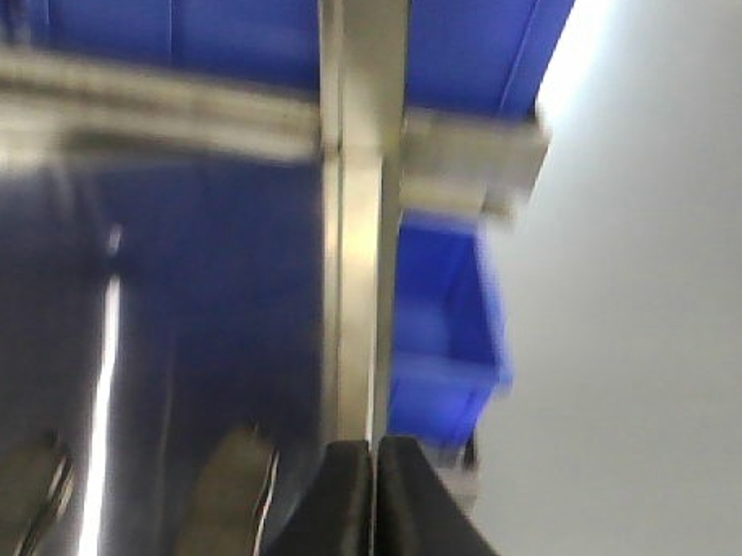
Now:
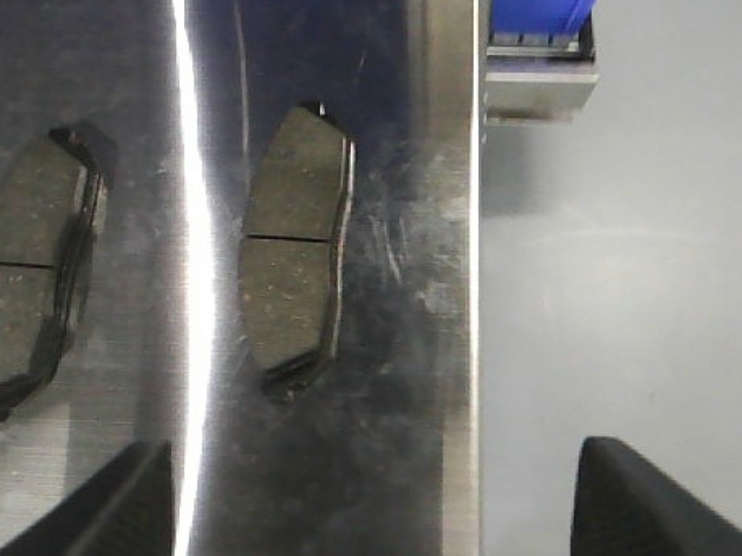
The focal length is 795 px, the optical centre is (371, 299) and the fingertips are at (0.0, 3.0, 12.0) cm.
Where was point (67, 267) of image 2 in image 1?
[32, 535]
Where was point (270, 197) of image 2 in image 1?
[210, 486]
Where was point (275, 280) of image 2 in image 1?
[207, 544]
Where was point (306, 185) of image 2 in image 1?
[238, 478]
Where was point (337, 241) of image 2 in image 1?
[258, 521]
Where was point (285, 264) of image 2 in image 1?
[216, 532]
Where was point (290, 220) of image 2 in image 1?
[223, 501]
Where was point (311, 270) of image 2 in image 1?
[236, 538]
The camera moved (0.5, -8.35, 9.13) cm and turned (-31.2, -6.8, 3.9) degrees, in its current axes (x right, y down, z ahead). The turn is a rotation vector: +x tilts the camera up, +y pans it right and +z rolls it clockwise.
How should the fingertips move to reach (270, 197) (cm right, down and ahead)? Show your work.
Match in image 1: (210, 486)
Lens distortion: small
Without the rotation = (210, 486) rotated by (31.2, 6.8, -3.9) degrees = (304, 49)
Shift in y = 49 - 197 = -148 px
Pixels from centre = 49 - 299 = -250 px
Depth = (focal length * move down - pixels from centre * move ahead) / shift = (795 * (-8.35) - (-250) * 9.13) / (-148) = (-6638.25 - (-2282.5)) / (-148) = -4355.75 / (-148) = 29.4 cm
Right of the camera = (x - centre x) * depth / focal length = (270 - 371) * 29.4 / 795 = -3.7 cm
Down from the camera = (y - centre y) * depth / focal length = (197 - 299) * 29.4 / 795 = -3.8 cm
From the fingertips = (right, down, depth) - fingertips = (-3.7, -3.8, 29.4) - (0.0, 3.0, 12.0) = (-3.7, -6.8, 17.4) cm
Between the fingers? no
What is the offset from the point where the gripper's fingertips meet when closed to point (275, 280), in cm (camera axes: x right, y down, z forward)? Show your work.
Match in image 1: (207, 544)
Lens distortion: small
Without the rotation = (207, 544) rotated by (31.2, 6.8, -3.9) degrees = (309, 106)
Shift in y = 106 - 280 = -174 px
Pixels from centre = 106 - 299 = -193 px
Depth = (focal length * move down - pixels from centre * move ahead) / shift = (795 * (-8.35) - (-193) * 9.13) / (-174) = (-6638.25 - (-1762.09)) / (-174) = -4876.16 / (-174) = 28.0 cm
Right of the camera = (x - centre x) * depth / focal length = (275 - 371) * 28.0 / 795 = -3.4 cm
Down from the camera = (y - centre y) * depth / focal length = (280 - 299) * 28.0 / 795 = -0.7 cm
From the fingertips = (right, down, depth) - fingertips = (-3.4, -0.7, 28.0) - (0.0, 3.0, 12.0) = (-3.4, -3.7, 16.0) cm
Between the fingers? no
